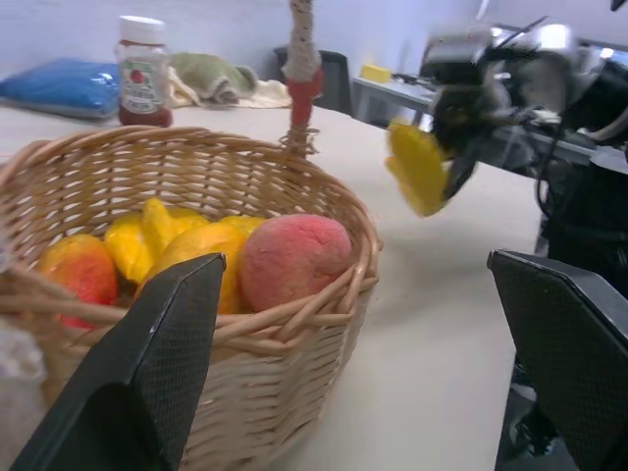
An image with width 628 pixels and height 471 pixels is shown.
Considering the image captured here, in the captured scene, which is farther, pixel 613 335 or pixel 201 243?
pixel 201 243

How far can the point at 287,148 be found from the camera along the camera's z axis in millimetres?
266

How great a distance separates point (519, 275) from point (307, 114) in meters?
0.192

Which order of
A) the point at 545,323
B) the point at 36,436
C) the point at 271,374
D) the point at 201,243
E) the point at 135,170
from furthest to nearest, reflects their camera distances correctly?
1. the point at 135,170
2. the point at 201,243
3. the point at 271,374
4. the point at 545,323
5. the point at 36,436

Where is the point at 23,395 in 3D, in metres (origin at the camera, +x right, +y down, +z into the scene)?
(-0.093, 0.051, 0.124)

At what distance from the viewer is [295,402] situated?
176 millimetres

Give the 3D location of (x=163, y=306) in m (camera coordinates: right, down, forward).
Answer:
(-0.027, 0.012, 0.068)

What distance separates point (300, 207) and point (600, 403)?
0.751ft

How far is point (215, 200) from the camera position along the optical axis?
29.6 cm

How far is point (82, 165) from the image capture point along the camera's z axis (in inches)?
9.28

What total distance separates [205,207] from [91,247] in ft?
0.288

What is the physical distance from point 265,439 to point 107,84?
59.6 cm

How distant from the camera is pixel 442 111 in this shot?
325 millimetres

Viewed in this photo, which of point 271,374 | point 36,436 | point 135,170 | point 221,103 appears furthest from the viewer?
point 221,103

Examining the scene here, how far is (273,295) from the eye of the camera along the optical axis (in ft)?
0.591

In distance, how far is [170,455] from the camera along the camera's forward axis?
0.215 feet

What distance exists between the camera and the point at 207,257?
3.79 inches

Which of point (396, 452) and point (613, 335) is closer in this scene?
point (613, 335)

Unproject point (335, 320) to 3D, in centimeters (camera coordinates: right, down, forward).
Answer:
(0.8, 3.3, 15.4)

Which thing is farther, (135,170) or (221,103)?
(221,103)

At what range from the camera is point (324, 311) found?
0.516 ft

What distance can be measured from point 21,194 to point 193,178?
0.364 feet

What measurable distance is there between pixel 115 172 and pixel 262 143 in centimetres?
9.9
